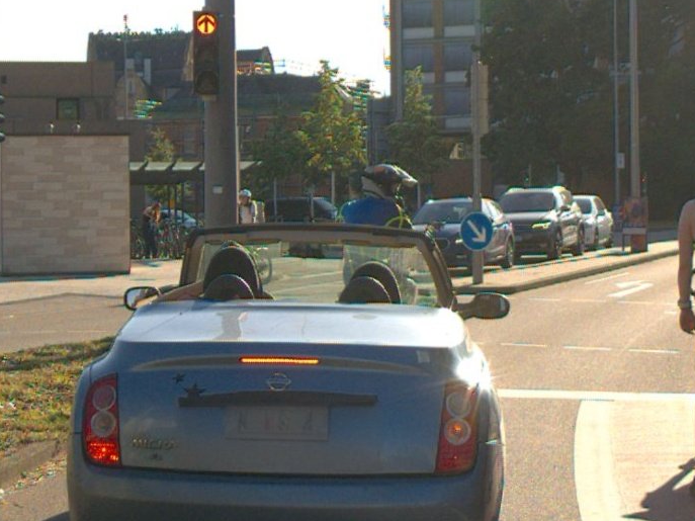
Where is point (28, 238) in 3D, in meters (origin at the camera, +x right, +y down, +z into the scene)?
(-6.71, -0.44, 34.09)

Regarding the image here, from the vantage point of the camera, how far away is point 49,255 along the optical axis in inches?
1347

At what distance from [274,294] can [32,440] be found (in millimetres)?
2589

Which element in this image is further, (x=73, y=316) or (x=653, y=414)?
(x=73, y=316)

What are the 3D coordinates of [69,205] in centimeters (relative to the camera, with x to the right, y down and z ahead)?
(-588, -109, 3432)

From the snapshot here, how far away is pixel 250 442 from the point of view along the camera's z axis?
5.77m

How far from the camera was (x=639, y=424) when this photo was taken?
38.0ft

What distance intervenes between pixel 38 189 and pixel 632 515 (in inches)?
1071

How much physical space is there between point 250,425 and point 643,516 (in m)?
3.10

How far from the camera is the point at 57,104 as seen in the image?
71741mm

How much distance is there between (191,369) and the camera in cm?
589

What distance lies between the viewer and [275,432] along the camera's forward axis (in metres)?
5.89

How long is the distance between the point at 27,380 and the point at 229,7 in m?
5.42

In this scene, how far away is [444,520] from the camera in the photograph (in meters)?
5.72

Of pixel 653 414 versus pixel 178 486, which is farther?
pixel 653 414

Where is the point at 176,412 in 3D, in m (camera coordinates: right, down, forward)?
(-0.61, 0.51, 5.82)

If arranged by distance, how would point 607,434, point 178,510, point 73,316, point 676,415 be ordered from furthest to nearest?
point 73,316 → point 676,415 → point 607,434 → point 178,510

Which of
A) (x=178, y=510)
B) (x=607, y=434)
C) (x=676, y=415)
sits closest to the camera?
(x=178, y=510)

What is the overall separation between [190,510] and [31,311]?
762 inches

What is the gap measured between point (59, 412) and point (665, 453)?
3.87 m

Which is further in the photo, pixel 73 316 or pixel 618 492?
pixel 73 316

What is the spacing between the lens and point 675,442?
1078cm

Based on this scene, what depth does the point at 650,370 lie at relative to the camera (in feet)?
49.8
